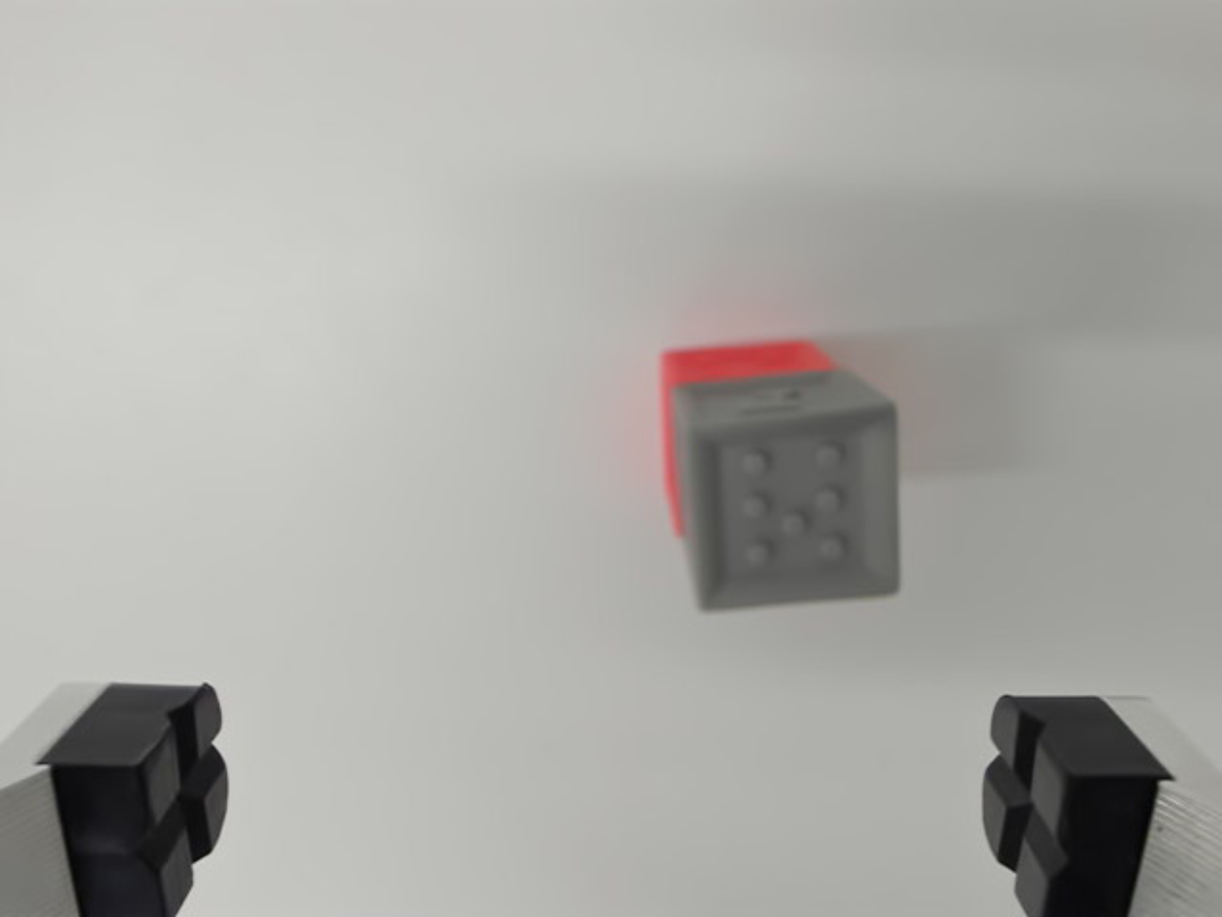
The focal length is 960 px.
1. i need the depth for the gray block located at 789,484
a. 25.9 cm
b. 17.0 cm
a
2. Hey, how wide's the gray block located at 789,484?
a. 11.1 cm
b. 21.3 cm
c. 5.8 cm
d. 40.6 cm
c
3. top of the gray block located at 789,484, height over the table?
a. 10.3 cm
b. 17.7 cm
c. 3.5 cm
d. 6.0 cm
a
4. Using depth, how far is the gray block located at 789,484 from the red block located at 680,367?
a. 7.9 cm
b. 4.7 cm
a
